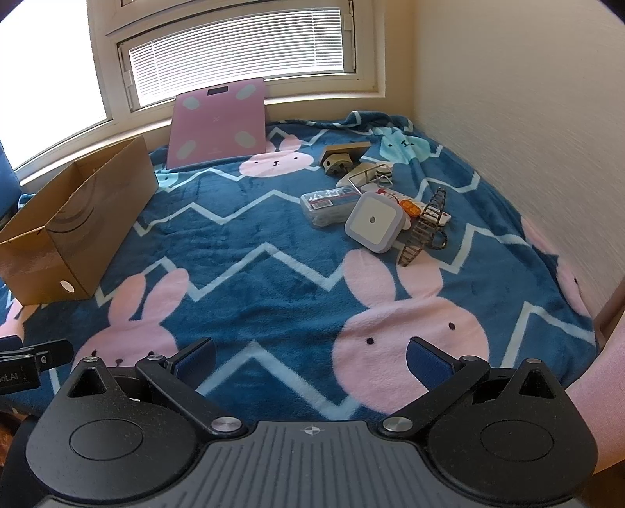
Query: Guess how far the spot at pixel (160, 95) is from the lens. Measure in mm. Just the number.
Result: 691
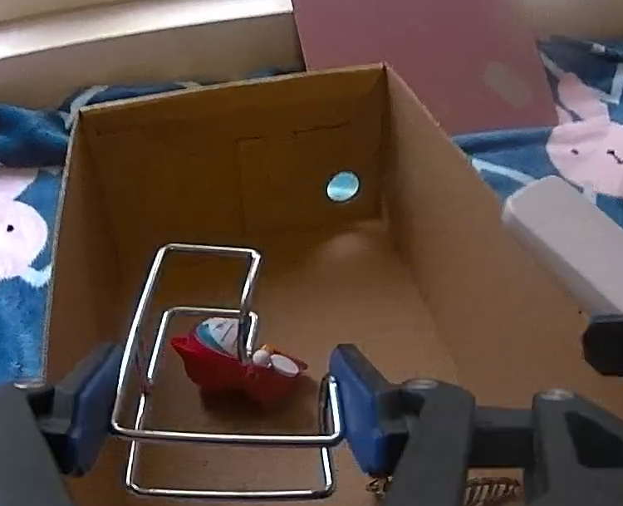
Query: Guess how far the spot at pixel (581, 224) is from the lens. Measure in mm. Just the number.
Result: 191
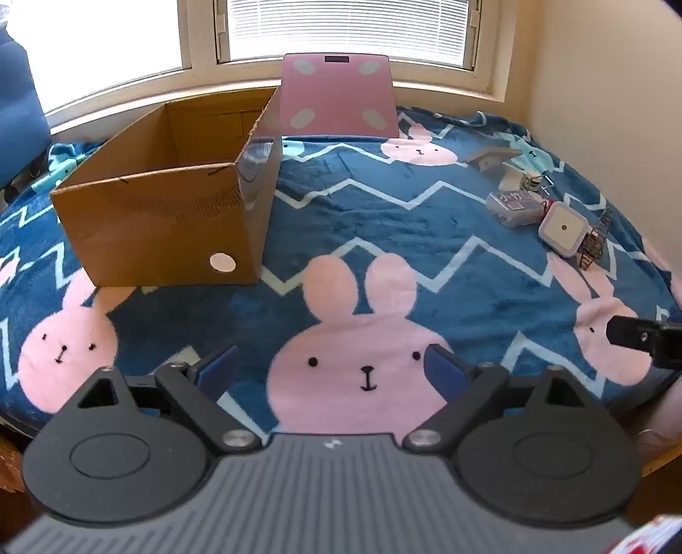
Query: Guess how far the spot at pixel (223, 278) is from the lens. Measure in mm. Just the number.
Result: 303
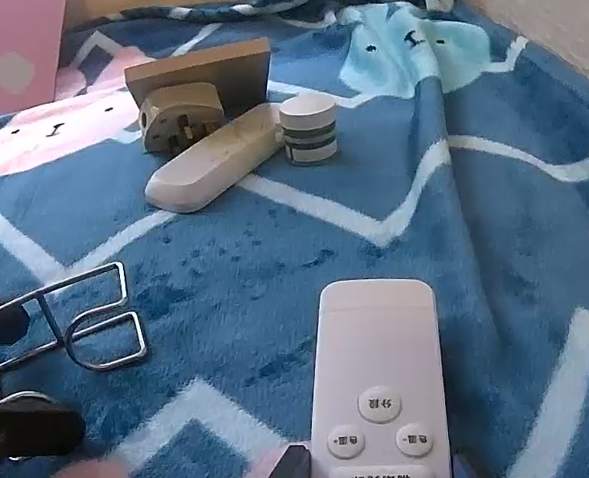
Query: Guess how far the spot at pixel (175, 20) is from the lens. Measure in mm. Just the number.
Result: 542
